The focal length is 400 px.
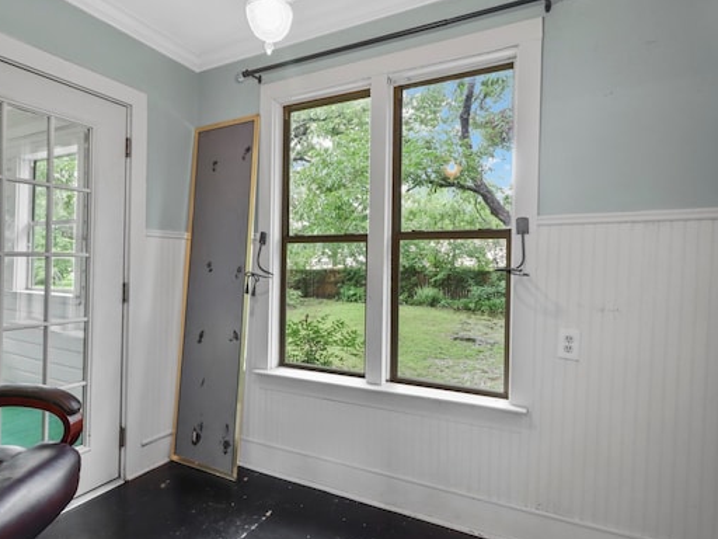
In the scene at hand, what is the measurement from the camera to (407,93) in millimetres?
2140

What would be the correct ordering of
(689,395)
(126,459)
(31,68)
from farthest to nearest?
(126,459)
(31,68)
(689,395)

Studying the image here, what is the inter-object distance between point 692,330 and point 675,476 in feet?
1.88

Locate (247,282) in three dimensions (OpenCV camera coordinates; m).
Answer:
(-0.66, 0.08, 2.37)

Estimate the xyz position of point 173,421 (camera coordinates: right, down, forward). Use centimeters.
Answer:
(-119, 97, 254)

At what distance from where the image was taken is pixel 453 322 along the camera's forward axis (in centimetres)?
203

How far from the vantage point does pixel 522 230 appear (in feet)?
5.85

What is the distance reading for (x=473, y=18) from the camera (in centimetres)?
188

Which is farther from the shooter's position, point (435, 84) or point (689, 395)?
point (435, 84)

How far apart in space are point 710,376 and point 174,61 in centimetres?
318

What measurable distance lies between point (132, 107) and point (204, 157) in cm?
47

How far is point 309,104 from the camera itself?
2.40 meters

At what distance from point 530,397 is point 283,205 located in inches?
67.3

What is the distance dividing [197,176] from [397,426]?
1.97 metres

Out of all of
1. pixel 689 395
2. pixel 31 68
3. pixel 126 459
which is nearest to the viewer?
pixel 689 395

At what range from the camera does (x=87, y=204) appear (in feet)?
6.95

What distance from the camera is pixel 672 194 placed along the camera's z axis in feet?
5.12

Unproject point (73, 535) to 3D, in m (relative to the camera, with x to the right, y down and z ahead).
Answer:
(-1.26, 1.18, 1.76)

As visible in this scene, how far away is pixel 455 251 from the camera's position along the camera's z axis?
2.02 metres

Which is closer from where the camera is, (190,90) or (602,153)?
(602,153)

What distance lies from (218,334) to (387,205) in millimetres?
1287

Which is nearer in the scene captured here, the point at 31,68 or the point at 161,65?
the point at 31,68

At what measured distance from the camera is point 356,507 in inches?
80.8
